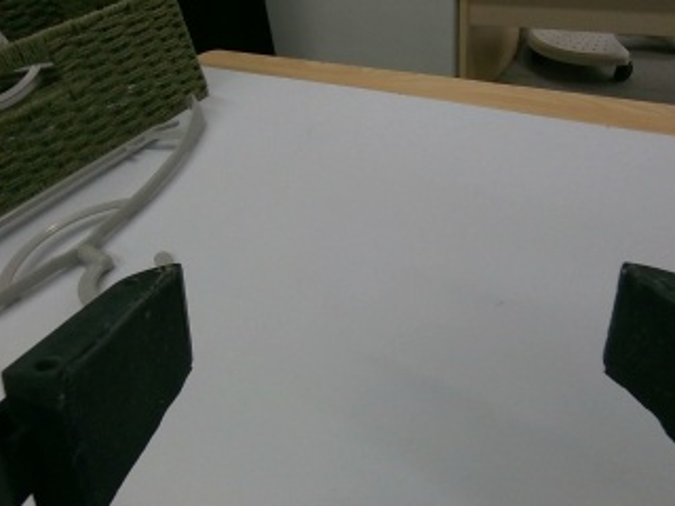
Estimate the camera's range to the spot at pixel (642, 51). (Unit: metres) Tell me briefly.

Estimated at 1.711 metres.

For my depth test, please say which of the spot at pixel (654, 167) and the spot at pixel (583, 414) is the farther object. Answer in a sentence.

It would be the spot at pixel (654, 167).

Does the spot at pixel (290, 275) appear closer to the camera than the spot at pixel (416, 445) in this picture?

no

the depth at the spot at pixel (325, 235) (metres)? Tell me briefly.

Roughly 0.328 metres from the viewpoint.

